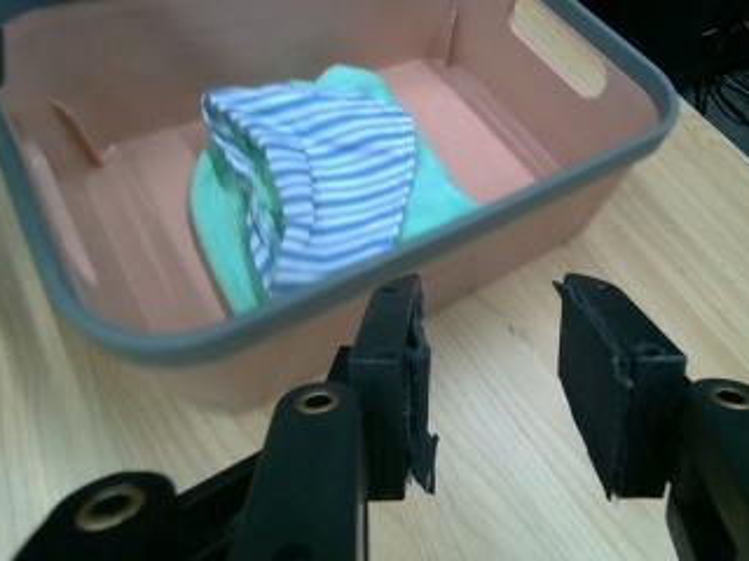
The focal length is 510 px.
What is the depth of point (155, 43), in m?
0.256
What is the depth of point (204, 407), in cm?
21.5
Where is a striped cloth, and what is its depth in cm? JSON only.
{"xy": [312, 141], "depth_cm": 27.2}
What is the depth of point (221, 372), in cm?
17.6
